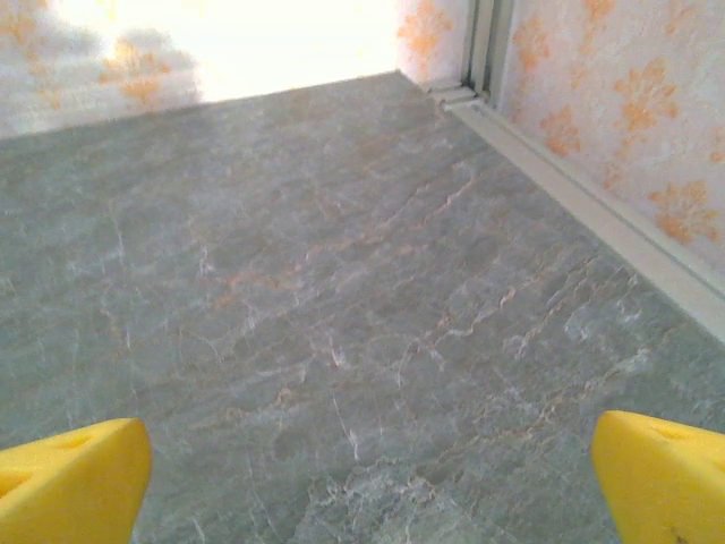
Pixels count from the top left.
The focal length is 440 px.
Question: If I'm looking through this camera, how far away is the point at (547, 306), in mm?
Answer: 224 millimeters.

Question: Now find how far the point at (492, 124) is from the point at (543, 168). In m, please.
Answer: 0.089 meters.

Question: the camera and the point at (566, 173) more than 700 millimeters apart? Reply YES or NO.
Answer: NO.

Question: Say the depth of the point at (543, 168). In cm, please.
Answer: 35.6 centimeters.

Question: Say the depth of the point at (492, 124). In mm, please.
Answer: 421 millimeters.

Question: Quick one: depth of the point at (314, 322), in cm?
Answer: 22.2 centimeters.

